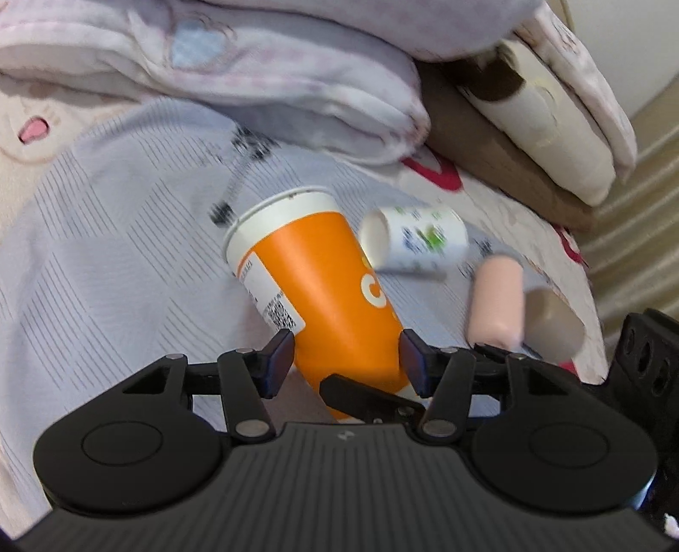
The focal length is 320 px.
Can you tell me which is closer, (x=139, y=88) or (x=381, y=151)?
(x=139, y=88)

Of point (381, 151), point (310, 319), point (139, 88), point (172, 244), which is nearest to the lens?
point (310, 319)

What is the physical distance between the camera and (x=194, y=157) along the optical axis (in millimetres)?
244

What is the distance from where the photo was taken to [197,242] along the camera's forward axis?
0.217 meters

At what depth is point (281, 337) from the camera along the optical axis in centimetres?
13.5

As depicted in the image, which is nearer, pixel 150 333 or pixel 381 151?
pixel 150 333

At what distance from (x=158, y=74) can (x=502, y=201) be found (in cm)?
59.7

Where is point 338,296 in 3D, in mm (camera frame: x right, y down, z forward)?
(-1, 9, 147)

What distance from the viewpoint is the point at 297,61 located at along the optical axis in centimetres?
24.0

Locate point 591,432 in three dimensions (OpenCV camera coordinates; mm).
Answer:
(56, 36, 48)

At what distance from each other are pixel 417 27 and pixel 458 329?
1.004ft

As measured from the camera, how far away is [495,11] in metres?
0.193

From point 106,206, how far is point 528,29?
55.1 cm

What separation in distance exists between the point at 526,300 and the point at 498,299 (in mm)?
93

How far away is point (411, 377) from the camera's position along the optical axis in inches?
4.94

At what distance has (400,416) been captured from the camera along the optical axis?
0.390ft

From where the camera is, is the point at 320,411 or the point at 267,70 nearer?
the point at 320,411

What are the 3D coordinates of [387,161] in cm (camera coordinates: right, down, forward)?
(5.8, -13.7, 36.1)

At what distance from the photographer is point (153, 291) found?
0.609ft

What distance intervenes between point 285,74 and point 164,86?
118 millimetres

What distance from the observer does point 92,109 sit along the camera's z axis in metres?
0.213

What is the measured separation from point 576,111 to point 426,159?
311 mm

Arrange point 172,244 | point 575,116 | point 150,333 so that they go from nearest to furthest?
point 150,333 < point 172,244 < point 575,116
